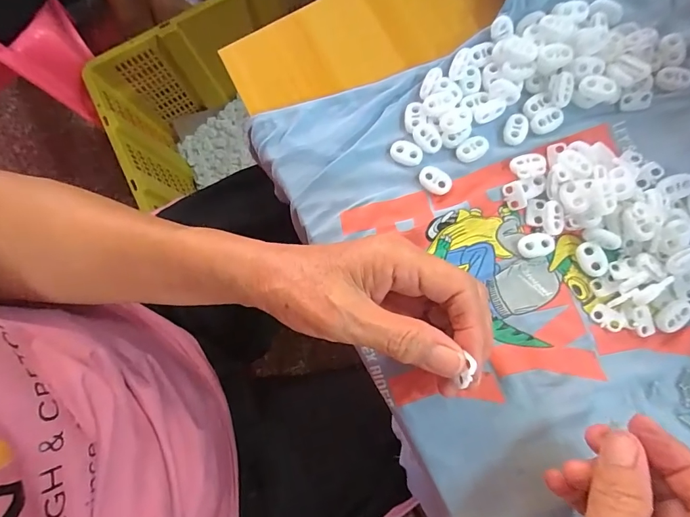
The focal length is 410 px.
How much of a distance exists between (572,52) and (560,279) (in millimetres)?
151

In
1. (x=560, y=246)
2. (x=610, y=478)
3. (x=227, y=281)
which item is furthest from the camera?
(x=560, y=246)

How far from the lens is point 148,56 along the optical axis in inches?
27.50

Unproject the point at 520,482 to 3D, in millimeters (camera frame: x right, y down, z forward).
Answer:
(105, 134, 247)

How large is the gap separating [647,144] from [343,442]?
343 millimetres

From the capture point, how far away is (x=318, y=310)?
0.209m

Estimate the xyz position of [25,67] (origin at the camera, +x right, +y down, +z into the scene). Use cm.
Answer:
(-46.0, -27.6, 59.3)

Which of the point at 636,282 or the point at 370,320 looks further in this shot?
the point at 636,282

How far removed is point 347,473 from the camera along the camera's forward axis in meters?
0.383

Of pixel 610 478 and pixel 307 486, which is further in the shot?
pixel 307 486

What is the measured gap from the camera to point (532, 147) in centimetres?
28.2

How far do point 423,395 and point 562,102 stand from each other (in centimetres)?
21.7

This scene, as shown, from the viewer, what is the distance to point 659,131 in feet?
0.904

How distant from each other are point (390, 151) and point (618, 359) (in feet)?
0.645

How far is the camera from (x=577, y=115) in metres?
0.284

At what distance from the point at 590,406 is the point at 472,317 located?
115mm

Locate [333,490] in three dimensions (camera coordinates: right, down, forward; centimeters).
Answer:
(-1.1, 21.4, 37.9)

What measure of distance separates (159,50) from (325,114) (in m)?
0.558

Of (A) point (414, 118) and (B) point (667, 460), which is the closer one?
(B) point (667, 460)

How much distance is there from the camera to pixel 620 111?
280 millimetres

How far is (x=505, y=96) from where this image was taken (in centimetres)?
28.1

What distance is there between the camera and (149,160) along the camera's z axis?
0.742 m

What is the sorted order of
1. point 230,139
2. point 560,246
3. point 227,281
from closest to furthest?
point 227,281
point 560,246
point 230,139
